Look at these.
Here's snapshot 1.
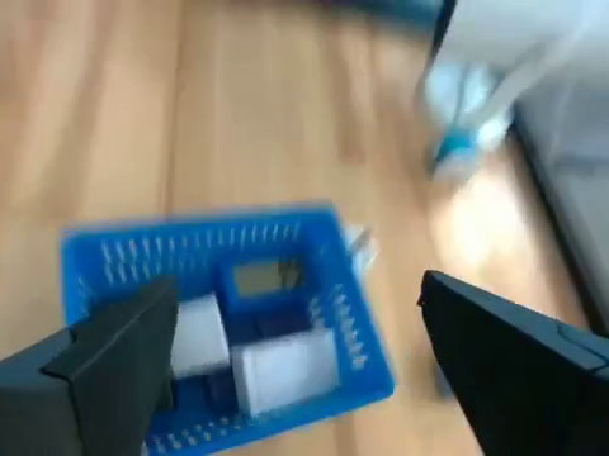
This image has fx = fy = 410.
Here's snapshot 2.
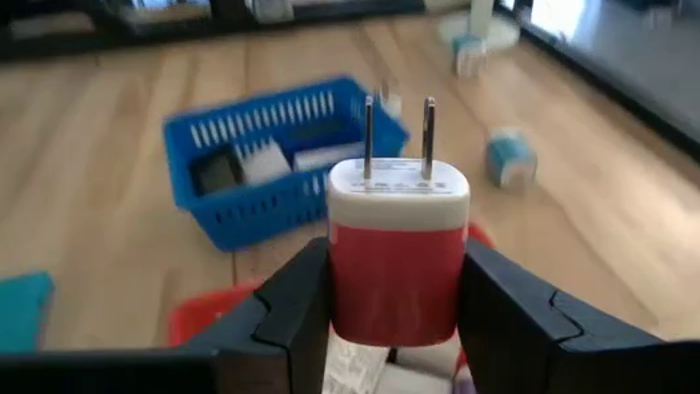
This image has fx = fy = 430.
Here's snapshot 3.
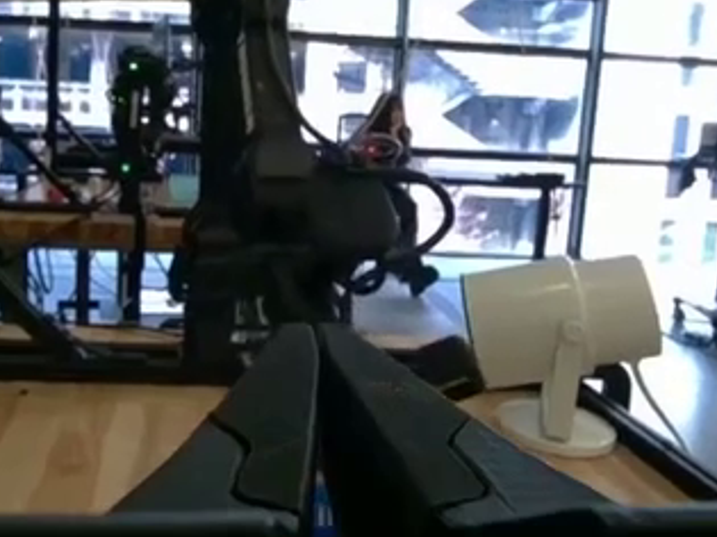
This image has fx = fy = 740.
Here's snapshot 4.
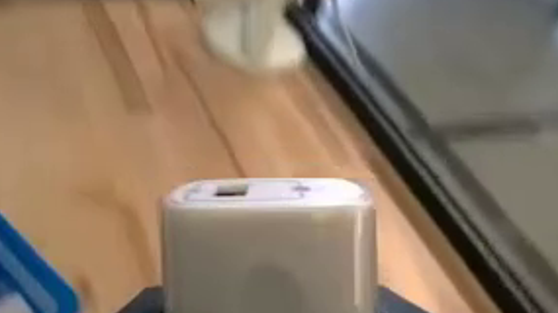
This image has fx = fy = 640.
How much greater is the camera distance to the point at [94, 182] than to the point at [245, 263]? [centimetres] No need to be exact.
That's about 36 cm.
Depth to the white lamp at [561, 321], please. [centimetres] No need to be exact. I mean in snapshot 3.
Approximately 64 cm.
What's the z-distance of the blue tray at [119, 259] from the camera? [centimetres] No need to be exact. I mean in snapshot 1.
Estimated at 21 cm.
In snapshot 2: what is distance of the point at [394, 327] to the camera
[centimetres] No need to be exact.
Its depth is about 9 cm.
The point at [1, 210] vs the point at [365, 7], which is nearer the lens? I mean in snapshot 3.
The point at [1, 210] is closer.
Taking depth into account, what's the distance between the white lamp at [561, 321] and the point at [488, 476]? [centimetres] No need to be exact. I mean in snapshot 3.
Close to 60 cm.
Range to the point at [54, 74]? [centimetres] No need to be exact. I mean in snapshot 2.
The camera is 54 cm from the point at [54, 74].
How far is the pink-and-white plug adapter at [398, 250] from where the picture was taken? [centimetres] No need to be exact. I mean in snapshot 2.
Somewhere near 9 cm.
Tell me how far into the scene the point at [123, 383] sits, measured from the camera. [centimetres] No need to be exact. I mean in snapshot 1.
The depth is 7 cm.
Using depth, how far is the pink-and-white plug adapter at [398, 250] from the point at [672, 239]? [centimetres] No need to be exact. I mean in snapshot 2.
Roughly 28 cm in a straight line.
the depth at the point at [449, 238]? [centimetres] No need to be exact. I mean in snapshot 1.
The depth is 36 cm.
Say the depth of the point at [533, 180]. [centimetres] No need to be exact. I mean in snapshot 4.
Close to 218 cm.
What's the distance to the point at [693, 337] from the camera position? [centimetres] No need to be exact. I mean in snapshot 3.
Roughly 394 cm from the viewpoint.
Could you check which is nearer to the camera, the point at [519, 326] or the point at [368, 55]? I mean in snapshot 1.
I'd say the point at [519, 326].
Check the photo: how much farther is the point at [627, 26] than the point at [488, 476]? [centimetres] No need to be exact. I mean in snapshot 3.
Roughly 437 cm.
